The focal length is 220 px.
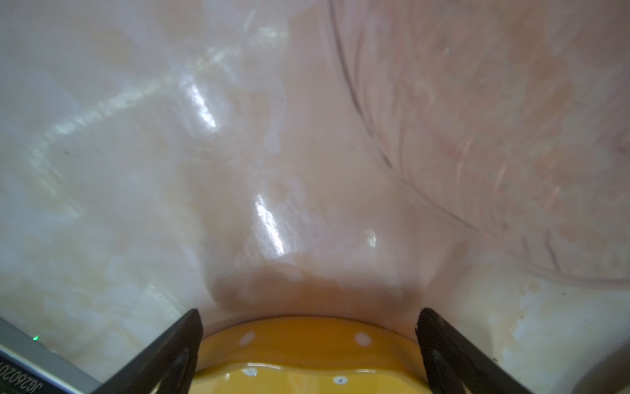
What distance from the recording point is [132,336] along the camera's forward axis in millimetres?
123

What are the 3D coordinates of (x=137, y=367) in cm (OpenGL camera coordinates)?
(-4.9, -4.7, -6.3)

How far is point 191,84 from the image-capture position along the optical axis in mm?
60

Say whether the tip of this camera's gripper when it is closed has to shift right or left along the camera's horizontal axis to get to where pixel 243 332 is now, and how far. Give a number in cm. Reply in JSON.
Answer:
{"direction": "left", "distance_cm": 2.9}

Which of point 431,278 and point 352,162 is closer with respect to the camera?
point 352,162

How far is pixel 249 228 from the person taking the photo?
8.3cm

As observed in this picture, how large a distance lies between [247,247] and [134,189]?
0.143ft

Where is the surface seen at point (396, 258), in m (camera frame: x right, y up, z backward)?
(0.034, -0.024, -0.087)

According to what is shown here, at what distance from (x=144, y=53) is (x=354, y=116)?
0.189ft

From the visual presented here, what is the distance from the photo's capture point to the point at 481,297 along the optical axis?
9.6 cm

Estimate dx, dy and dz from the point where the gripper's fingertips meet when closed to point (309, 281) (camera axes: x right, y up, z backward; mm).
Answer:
(1, 15, -1)

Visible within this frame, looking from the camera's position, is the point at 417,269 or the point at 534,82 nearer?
the point at 534,82

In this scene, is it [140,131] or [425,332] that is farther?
[425,332]

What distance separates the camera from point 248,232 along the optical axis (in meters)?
0.084

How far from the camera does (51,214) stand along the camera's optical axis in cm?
8.4

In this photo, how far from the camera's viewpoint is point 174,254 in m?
0.091

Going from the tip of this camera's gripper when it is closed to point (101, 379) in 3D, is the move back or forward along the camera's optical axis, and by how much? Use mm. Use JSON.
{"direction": "forward", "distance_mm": 57}

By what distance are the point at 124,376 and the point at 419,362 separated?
10.4cm

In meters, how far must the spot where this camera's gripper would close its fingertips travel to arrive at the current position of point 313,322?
0.008

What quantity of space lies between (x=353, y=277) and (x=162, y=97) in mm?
89

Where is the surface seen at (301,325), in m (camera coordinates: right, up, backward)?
(-0.004, -0.055, -0.098)

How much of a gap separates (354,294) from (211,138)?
0.082 metres

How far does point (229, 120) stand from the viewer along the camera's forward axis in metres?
0.064

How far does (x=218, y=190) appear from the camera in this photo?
7.6 cm

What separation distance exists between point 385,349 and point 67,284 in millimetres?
146
